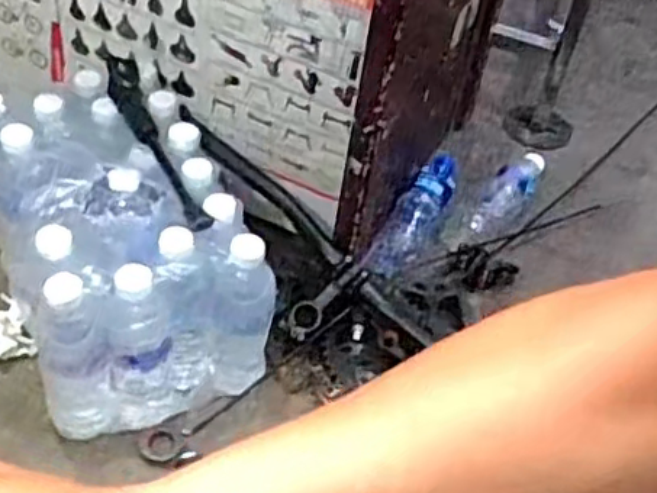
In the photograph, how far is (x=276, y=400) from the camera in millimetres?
979

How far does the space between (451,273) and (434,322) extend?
0.358ft

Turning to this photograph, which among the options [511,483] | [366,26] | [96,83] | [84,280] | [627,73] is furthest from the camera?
[627,73]

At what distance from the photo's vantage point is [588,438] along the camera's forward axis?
0.310 metres

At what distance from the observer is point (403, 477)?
0.311 metres

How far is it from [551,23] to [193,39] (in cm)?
84.1

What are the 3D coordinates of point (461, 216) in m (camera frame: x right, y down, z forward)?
(0.180, -0.040, 1.167)

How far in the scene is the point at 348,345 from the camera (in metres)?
0.989

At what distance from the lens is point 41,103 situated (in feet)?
3.090

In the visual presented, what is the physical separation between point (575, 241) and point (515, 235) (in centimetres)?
10.1

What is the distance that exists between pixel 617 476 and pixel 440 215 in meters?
0.854

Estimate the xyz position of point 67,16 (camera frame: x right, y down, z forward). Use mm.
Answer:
(-322, -283, 1054)

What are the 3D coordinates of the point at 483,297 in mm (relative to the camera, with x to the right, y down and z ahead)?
(197, 65, 1100)

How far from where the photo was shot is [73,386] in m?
0.848

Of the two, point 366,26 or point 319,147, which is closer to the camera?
point 366,26

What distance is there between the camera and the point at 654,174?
1.306 metres

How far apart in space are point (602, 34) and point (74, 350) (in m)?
1.071

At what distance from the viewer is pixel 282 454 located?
321 millimetres

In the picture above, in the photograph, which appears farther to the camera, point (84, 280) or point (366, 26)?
point (366, 26)

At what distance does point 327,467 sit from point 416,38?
36.54 inches

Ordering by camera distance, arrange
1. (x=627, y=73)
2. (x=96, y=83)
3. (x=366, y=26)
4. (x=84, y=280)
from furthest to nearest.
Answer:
(x=627, y=73)
(x=96, y=83)
(x=366, y=26)
(x=84, y=280)

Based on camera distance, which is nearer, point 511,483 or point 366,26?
point 511,483

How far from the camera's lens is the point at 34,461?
0.891 meters
